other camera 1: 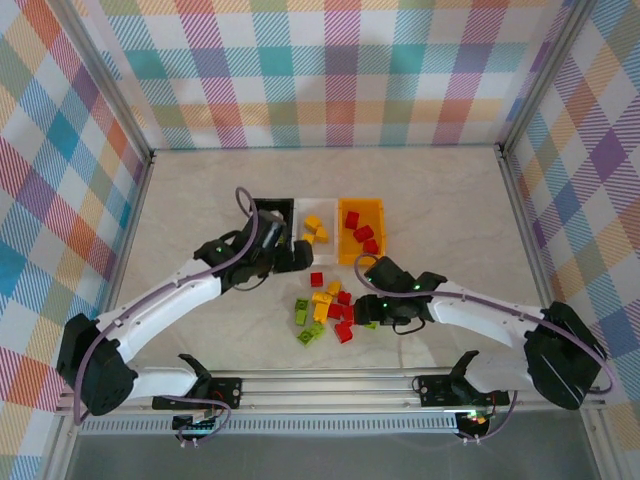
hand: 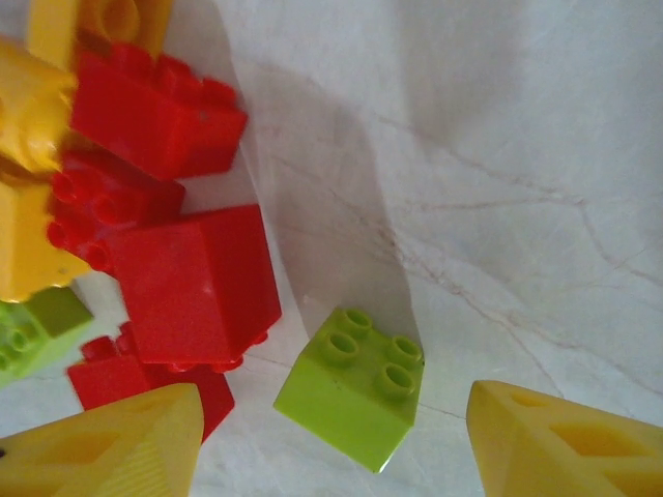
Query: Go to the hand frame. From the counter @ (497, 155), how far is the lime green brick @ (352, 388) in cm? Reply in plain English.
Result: The Euclidean distance from the counter @ (497, 155) to the lime green brick @ (352, 388) measures 6.8 cm.
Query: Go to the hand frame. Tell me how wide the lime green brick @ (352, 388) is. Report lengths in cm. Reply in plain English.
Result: Width-wise, the lime green brick @ (352, 388) comes in at 3.1 cm.
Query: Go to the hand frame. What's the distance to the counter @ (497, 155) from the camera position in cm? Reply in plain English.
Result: As far as I can tell, the counter @ (497, 155) is 10.2 cm from the camera.
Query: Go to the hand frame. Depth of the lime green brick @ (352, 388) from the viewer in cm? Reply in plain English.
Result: The scene depth at the lime green brick @ (352, 388) is 9.6 cm.
